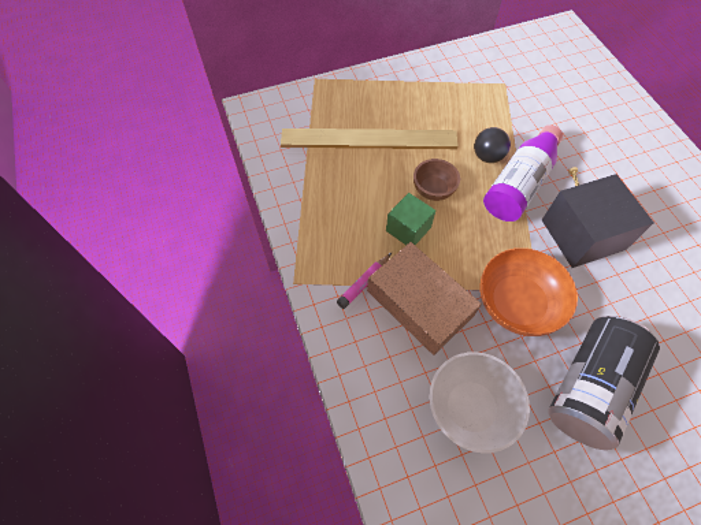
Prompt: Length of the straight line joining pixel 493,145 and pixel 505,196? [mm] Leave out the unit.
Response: 84

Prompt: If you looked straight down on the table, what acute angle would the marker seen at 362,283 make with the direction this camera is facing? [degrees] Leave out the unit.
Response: 42

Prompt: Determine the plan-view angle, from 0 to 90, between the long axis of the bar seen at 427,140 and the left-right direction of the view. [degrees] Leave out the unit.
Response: 1

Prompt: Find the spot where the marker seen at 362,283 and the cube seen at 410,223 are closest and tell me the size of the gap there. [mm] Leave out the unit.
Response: 22

